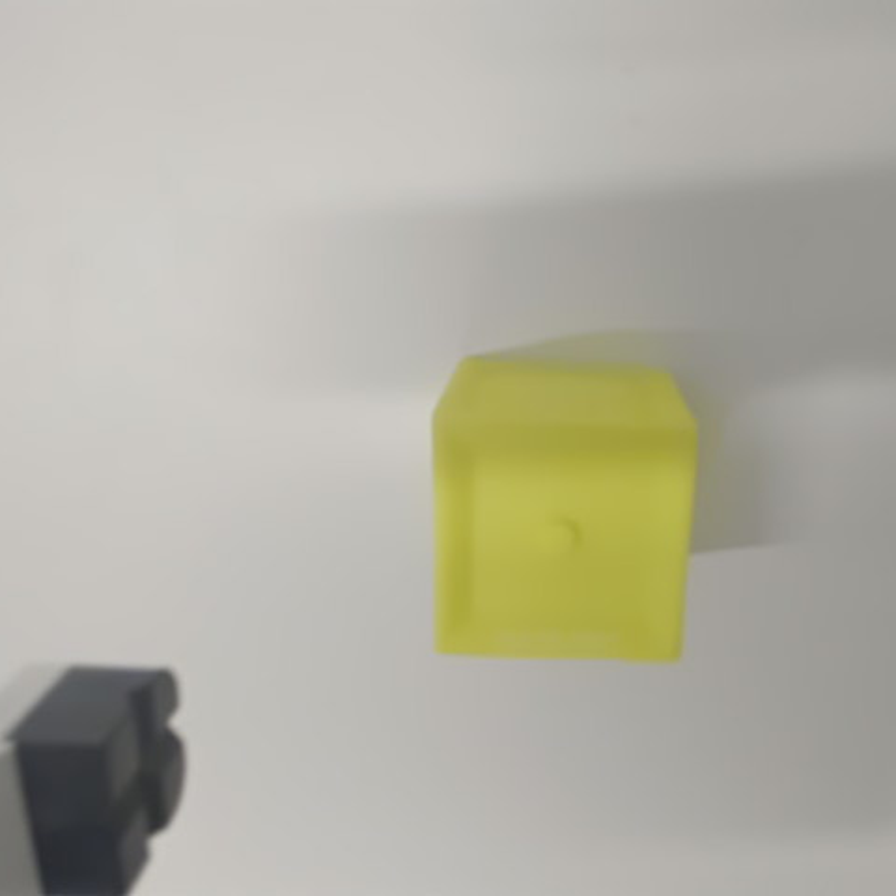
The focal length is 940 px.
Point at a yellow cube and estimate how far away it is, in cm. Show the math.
Location: (564, 462)
Edges: (437, 505), (691, 516)
Apparent span = √((691 − 437)² + (516 − 505)²) = 254 px
True span ≈ 5.2 cm
Depth = focal length × true span ÷ apparent span = 940 × 5.2 ÷ 254 = 19.2 cm
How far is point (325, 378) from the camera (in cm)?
24.2
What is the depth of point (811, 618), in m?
0.260
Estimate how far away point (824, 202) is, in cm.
22.8
